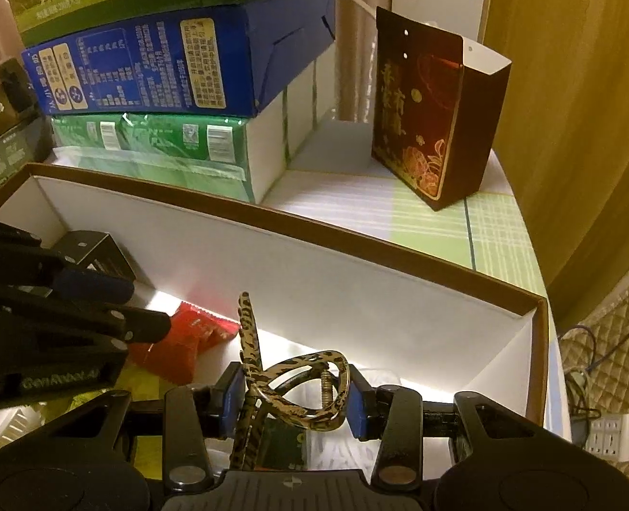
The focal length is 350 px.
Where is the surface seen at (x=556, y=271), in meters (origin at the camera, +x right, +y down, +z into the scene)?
(0.484, 0.022, 0.598)

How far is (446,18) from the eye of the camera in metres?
0.423

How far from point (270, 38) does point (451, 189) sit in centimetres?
20.3

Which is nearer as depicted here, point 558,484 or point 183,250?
point 558,484

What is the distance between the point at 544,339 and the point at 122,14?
1.079ft

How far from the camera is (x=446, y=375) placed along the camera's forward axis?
0.194 m

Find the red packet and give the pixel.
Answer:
[197,338]

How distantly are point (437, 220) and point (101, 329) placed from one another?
0.289 meters

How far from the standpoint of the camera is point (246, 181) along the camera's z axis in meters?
0.290

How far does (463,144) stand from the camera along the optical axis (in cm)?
27.5

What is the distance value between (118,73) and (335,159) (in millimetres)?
237

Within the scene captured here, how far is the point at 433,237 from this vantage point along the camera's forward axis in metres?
0.308

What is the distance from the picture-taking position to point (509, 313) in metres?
0.137

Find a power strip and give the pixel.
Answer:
(614, 438)

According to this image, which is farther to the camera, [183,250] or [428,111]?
[428,111]

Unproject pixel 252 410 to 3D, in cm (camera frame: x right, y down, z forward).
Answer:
(-2.1, 5.4, 11.6)

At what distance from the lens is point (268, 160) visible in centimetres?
31.5

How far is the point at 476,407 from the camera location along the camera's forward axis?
7.8 cm

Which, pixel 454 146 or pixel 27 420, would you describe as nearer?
pixel 27 420
